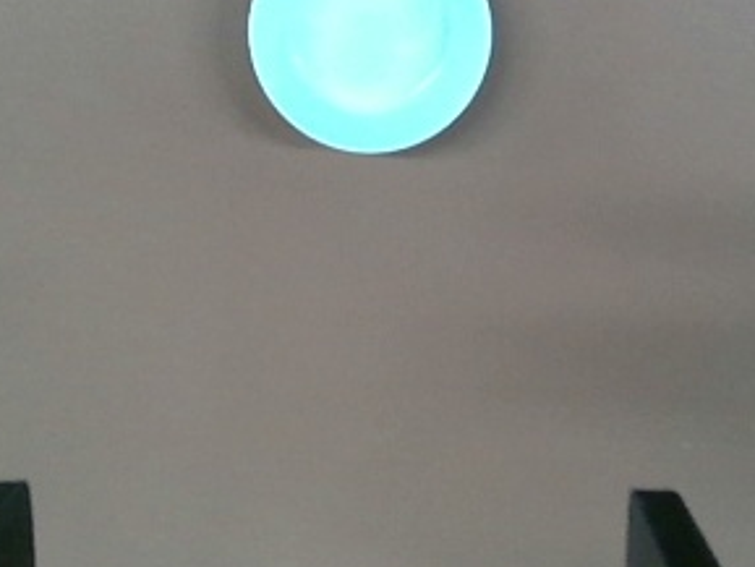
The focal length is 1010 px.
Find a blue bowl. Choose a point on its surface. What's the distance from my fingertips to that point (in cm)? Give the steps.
Where the fingertips would meet: at (339, 510), depth ≈ 16.4 cm
Blue bowl: at (367, 14), depth ≈ 52.5 cm
Ahead = object depth - fingertip depth = 52.5 - 16.4 = 36.1 cm
Right of the fingertips ≈ -1.0 cm
Down from the fingertips ≈ -12.6 cm
Straight-line distance = √(ahead² + right² + down²) = √(36.1² + (-1.0)² + (-12.6)²) = 38.2 cm
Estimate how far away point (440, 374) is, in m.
0.57
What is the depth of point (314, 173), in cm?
55.2
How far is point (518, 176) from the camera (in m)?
0.56
